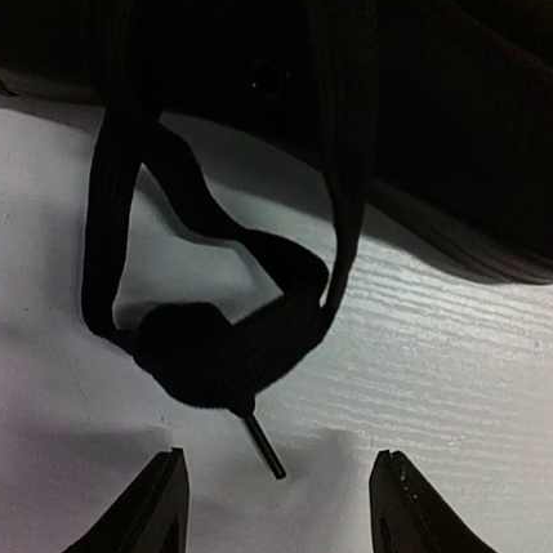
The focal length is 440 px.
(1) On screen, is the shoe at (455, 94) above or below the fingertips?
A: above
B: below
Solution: A
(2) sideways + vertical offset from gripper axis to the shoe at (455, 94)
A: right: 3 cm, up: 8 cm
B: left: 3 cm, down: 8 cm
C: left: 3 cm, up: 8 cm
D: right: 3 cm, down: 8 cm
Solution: A
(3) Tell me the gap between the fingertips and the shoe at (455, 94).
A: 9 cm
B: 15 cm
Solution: A
